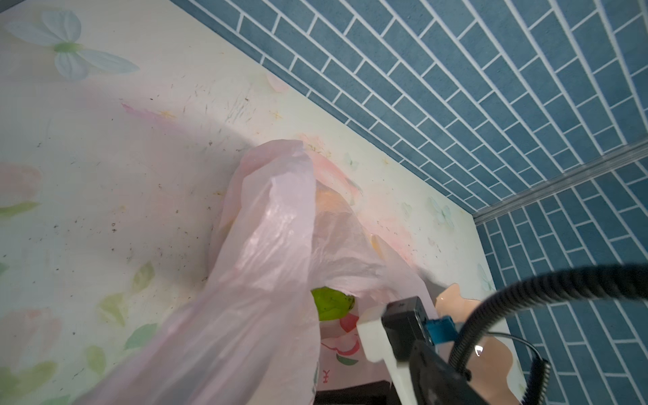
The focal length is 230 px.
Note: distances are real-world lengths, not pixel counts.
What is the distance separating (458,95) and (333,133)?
1.012 ft

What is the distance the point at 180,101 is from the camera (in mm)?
351

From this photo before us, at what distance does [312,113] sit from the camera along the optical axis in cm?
53.2

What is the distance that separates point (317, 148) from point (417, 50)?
0.928 feet

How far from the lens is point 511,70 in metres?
0.49

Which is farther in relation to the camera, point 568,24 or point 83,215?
point 568,24

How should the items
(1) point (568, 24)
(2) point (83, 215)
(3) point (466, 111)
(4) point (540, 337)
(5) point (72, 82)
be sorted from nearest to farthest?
(2) point (83, 215), (5) point (72, 82), (1) point (568, 24), (3) point (466, 111), (4) point (540, 337)

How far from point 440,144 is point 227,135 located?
1.914 ft

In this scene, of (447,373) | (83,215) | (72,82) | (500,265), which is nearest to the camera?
(447,373)

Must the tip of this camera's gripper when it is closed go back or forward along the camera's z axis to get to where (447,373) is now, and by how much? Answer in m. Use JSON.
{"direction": "back", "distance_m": 0.021}

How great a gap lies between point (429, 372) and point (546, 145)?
2.789 ft

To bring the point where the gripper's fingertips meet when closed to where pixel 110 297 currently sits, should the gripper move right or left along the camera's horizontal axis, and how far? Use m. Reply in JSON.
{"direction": "left", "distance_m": 0.197}

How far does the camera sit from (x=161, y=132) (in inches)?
12.39

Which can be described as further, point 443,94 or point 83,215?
point 443,94

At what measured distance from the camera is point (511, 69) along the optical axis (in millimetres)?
488

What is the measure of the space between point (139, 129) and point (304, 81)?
380 millimetres

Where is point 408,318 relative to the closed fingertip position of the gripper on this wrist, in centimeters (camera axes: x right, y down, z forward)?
(6.1, 0.8, 5.4)

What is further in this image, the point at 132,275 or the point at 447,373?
the point at 132,275

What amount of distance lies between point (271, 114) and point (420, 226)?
450mm

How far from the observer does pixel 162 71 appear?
35.4cm

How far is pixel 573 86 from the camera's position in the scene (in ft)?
1.66

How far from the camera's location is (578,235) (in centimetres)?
64.0

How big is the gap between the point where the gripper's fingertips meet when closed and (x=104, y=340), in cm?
22.6

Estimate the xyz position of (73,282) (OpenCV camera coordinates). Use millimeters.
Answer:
(-224, 52, 210)

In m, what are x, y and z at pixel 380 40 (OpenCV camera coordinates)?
(0.134, -0.348, 0.468)

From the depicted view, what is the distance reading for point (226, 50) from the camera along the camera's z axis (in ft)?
1.49

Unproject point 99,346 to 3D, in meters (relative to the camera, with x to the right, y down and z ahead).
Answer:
(-0.194, 0.104, 0.202)
